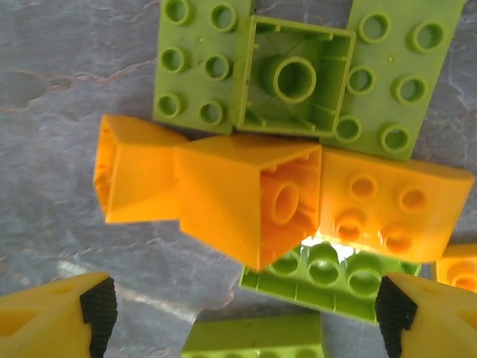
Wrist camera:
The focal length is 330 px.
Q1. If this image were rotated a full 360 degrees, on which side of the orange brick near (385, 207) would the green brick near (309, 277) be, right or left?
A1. left

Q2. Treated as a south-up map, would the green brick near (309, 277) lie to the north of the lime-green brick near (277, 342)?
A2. no

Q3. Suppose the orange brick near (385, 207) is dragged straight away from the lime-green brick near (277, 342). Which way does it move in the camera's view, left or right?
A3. right

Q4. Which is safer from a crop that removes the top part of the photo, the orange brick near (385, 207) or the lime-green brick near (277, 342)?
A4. the lime-green brick

